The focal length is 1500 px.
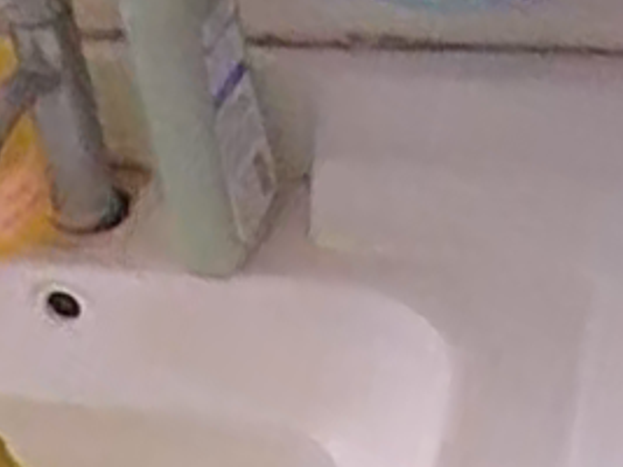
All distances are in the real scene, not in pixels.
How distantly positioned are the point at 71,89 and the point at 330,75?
6.59 inches

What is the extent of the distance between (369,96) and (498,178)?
102mm

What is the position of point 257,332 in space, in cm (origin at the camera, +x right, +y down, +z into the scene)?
(-3.4, 6.3, 96.4)

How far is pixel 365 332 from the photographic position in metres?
0.942

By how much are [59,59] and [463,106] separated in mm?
251

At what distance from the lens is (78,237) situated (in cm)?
98.7

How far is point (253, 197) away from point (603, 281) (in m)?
0.221

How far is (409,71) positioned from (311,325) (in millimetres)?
176

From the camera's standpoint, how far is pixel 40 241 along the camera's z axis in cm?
98.1

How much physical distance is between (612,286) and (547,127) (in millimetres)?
108

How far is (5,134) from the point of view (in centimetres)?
95.8

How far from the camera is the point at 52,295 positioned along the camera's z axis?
38.87 inches

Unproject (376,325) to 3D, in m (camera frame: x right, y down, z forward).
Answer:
(0.041, 0.058, 0.937)

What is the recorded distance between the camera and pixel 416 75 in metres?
0.967

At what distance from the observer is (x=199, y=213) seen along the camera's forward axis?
0.951 metres

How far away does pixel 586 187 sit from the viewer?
0.909 m

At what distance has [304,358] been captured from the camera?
958mm

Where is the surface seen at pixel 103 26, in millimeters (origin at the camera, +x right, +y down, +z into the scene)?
(-121, -122, 897)

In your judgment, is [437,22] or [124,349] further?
[124,349]
